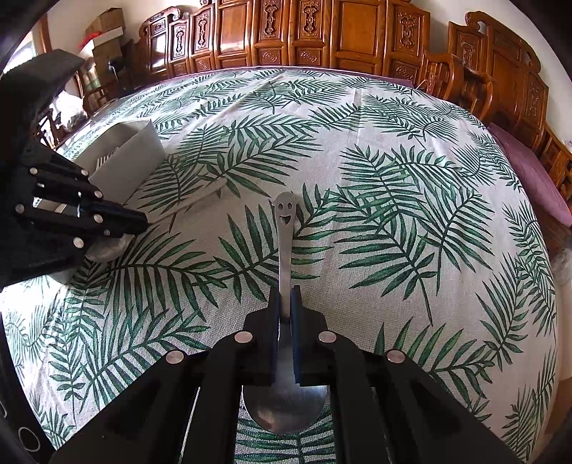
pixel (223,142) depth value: 0.228 meters
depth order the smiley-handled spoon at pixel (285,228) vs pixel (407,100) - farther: pixel (407,100)
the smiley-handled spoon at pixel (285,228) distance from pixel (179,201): 0.104 meters
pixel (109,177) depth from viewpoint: 0.160 meters
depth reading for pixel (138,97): 0.502 meters
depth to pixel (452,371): 0.089 meters
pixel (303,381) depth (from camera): 0.065 meters
